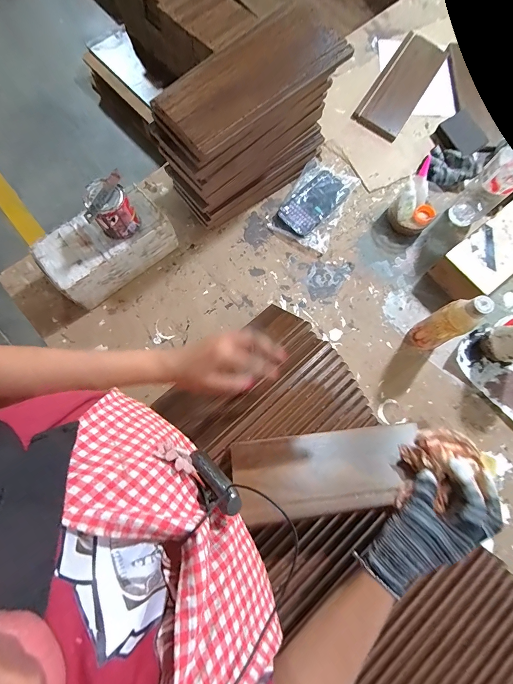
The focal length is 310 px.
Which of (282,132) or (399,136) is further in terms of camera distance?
(399,136)

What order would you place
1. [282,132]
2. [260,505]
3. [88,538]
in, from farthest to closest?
[282,132] → [260,505] → [88,538]

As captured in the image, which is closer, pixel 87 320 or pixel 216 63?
pixel 216 63

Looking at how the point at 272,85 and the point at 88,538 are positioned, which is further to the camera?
the point at 272,85

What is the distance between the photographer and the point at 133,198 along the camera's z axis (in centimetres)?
57.4

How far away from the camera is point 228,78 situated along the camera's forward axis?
45.8 centimetres

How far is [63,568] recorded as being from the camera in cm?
16.7

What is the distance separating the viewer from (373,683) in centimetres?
40.4

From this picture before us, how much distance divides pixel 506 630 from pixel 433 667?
0.12 metres

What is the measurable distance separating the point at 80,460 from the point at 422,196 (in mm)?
766

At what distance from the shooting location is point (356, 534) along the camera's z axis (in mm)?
445

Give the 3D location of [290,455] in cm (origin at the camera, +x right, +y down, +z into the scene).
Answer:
(4.8, 15.9, 43.6)

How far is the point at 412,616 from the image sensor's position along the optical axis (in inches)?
16.58

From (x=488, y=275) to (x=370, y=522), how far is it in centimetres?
51.0

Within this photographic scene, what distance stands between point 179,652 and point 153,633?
0.02m

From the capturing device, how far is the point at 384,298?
0.66m

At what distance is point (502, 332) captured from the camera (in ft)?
1.90

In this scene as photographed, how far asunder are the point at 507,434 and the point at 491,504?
0.33 meters

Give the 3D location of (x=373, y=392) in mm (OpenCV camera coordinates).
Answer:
(228, 99, 606)

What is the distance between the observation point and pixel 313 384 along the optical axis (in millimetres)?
496

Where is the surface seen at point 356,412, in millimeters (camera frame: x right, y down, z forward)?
(157, 112, 490)

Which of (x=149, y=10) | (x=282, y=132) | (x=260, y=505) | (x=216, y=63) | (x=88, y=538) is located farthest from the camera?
(x=149, y=10)
